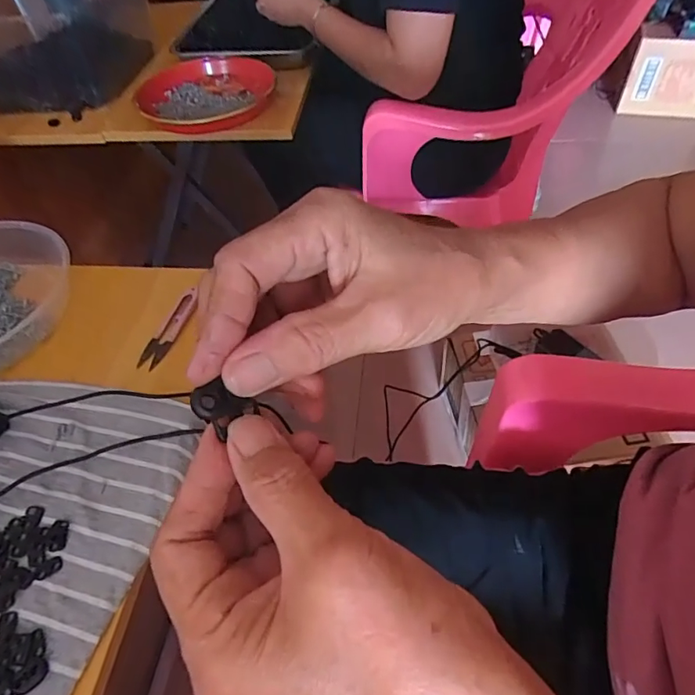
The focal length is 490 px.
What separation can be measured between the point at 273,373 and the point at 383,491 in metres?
0.252

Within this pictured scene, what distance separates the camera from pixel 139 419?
428 mm

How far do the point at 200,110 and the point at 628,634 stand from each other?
2.745ft

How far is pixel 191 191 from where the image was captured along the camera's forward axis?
1.060 m

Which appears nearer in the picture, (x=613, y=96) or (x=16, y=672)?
(x=16, y=672)

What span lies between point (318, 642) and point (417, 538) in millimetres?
268

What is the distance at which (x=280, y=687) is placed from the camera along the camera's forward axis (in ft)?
0.440

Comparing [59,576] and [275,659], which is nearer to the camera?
[275,659]

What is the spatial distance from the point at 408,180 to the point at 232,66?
353 millimetres

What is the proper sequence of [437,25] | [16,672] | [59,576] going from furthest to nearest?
[437,25] → [59,576] → [16,672]

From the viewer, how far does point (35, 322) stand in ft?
1.637

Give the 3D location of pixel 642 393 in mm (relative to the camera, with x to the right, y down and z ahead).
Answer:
(251, 39, 420)

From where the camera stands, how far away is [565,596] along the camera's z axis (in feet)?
1.182

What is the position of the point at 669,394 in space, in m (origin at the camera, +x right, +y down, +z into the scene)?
(0.277, 0.041, 0.423)

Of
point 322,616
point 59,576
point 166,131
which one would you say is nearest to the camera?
point 322,616

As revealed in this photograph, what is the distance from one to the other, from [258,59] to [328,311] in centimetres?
81.6

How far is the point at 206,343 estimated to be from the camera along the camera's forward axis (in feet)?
0.561

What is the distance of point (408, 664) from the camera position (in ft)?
0.420

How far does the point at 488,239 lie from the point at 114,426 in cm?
35.5

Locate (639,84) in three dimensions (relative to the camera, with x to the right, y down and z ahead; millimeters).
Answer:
(937, -844, 1585)

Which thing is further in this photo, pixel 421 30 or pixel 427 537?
pixel 421 30

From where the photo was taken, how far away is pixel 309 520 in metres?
0.145

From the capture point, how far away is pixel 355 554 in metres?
0.137
